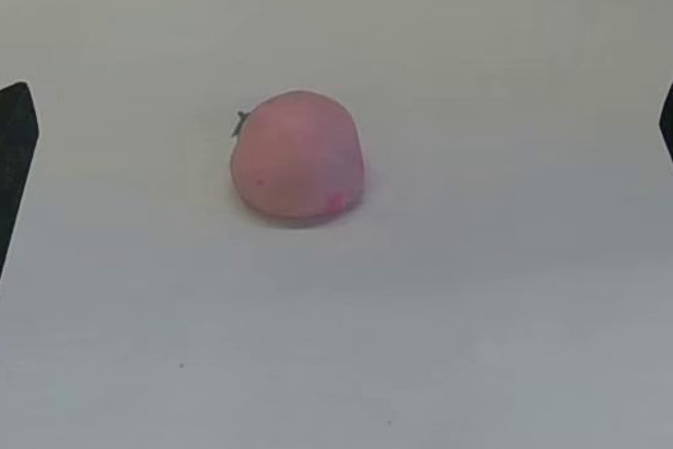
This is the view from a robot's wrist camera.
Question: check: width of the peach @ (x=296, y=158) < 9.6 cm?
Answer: yes

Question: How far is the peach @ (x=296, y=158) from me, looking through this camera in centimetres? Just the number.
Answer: 33.9

